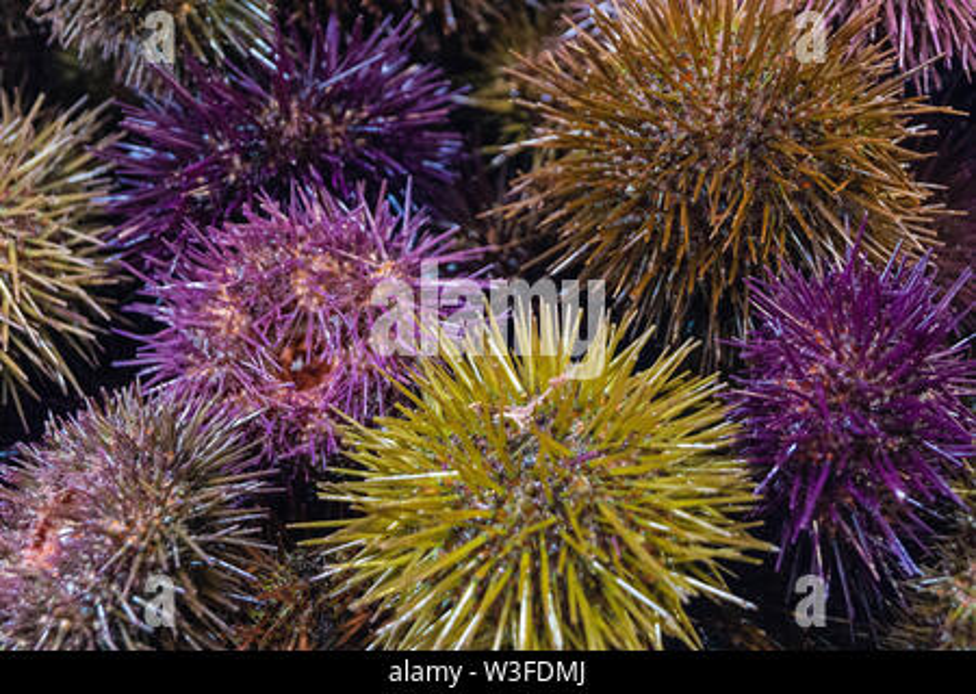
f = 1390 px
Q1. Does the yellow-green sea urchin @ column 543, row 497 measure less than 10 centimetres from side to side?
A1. Yes

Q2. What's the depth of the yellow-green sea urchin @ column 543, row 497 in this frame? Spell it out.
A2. Twenty-four centimetres

